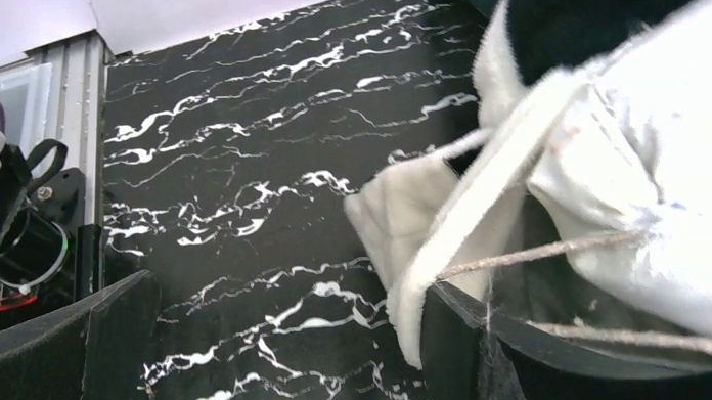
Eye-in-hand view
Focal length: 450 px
how much to nudge the hand left or right for the white fabric at (630, 173)
(Unit: centimetres) Format: JSON Use signs: + is right. -> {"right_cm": 9.6}
How far away from the viewer does the white fabric at (630, 173) sit in centimetres? Format: JSON -> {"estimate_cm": 11.8}
